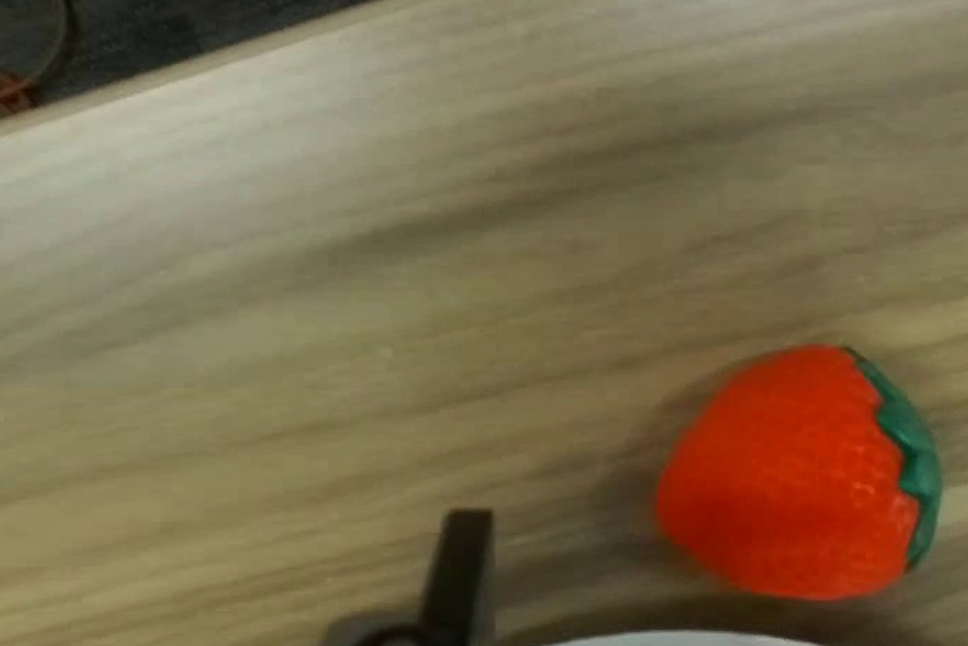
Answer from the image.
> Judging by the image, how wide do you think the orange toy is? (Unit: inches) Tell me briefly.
The orange toy is approximately 1.8 inches in width.
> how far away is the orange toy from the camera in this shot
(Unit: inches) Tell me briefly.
The depth of the orange toy is 6.6 inches.
